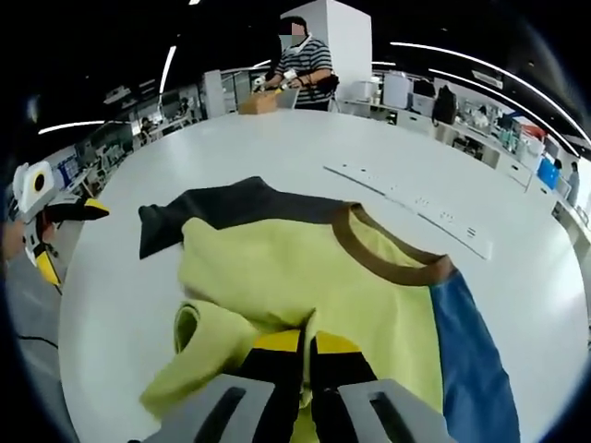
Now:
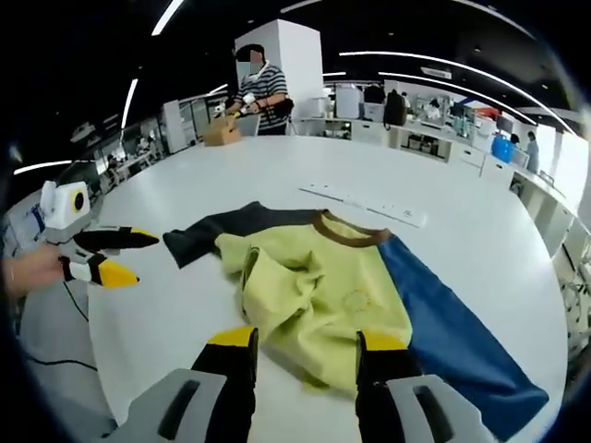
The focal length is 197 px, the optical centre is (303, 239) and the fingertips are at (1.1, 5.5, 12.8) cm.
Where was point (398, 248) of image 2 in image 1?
[460, 296]
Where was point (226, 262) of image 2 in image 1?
[184, 263]
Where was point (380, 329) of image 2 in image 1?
out of view
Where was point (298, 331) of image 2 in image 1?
out of view
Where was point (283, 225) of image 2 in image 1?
[286, 220]
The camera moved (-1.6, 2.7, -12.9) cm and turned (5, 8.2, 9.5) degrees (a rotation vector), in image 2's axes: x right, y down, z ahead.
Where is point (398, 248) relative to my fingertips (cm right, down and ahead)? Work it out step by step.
Match in image 1: (460, 296)
Lens distortion: too large to triangulate
Depth by eye ≈ 27.2 cm
Right of the camera ≈ 14.4 cm
Down from the camera ≈ 1.3 cm
Offset = (right, down, depth) - fingertips = (14.4, 1.3, 27.2) - (1.1, 5.5, 12.8) = (13.3, -4.2, 14.4) cm
If I closed now, would that point be between the fingertips? no
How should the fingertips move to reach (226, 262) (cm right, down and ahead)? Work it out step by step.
Match in image 1: (184, 263)
Lens distortion: too large to triangulate
Depth by eye ≈ 25.9 cm
Right of the camera ≈ -10.7 cm
Down from the camera ≈ 3.2 cm
Offset = (right, down, depth) - fingertips = (-10.7, 3.2, 25.9) - (1.1, 5.5, 12.8) = (-11.8, -2.3, 13.1) cm
If I closed now, would that point be between the fingertips? no
